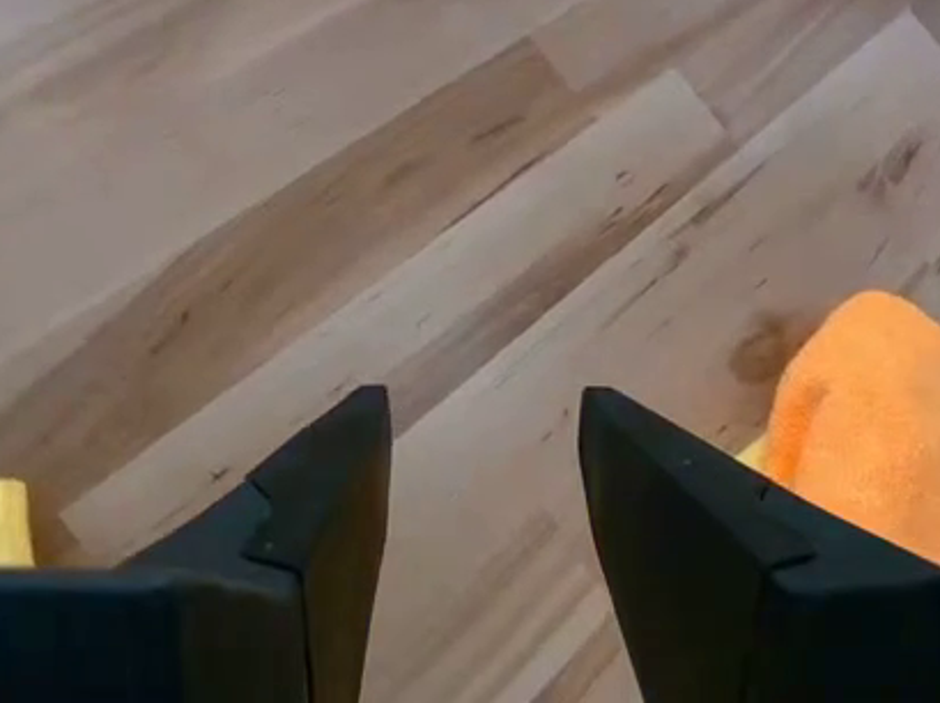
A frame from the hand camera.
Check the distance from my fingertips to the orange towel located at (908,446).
189 mm
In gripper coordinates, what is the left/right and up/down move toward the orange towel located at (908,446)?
141 mm right / 68 mm down
